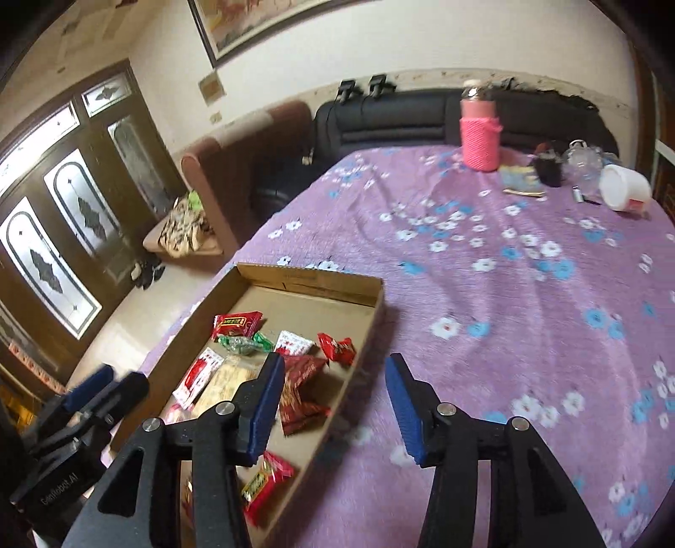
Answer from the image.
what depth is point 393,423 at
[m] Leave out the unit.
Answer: 0.180
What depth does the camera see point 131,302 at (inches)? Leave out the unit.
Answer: 84.0
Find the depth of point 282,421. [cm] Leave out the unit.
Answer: 19.3
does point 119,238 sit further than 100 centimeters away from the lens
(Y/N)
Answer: Y
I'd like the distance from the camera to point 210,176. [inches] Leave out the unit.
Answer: 42.9
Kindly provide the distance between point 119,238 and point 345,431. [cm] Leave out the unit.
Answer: 321.2
